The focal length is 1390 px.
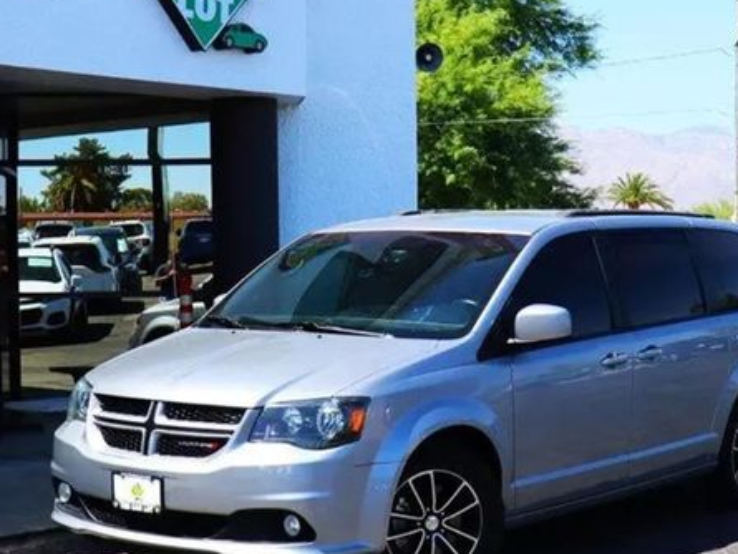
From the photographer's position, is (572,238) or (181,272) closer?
(572,238)

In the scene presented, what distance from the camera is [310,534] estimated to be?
19.2 feet

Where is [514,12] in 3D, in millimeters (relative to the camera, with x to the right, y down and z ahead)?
(5257, -9532, 49871)

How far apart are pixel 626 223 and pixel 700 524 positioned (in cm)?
180

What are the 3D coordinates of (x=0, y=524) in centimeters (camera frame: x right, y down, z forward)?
(-207, 139, 790)

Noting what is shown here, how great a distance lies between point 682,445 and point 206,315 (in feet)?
9.02

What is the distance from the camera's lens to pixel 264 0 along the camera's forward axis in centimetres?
1169

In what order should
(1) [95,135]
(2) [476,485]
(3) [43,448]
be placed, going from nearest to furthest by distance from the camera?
(2) [476,485] < (3) [43,448] < (1) [95,135]

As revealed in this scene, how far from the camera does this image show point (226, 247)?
12424 millimetres

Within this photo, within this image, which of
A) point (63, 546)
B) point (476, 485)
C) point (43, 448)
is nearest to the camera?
point (476, 485)

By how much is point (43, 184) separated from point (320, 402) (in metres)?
7.57

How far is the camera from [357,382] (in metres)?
6.04

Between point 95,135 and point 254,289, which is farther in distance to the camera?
point 95,135

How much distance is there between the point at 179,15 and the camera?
10929 mm

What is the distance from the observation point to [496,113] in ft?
145

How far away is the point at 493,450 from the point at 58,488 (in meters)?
2.07

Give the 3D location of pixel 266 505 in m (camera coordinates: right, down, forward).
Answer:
(-0.43, 0.95, 5.84)

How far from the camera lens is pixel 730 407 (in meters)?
8.16

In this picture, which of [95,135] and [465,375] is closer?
[465,375]

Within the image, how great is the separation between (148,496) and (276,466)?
628 millimetres

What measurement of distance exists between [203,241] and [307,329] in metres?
6.04

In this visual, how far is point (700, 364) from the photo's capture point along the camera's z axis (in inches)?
310

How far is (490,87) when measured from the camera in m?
43.8
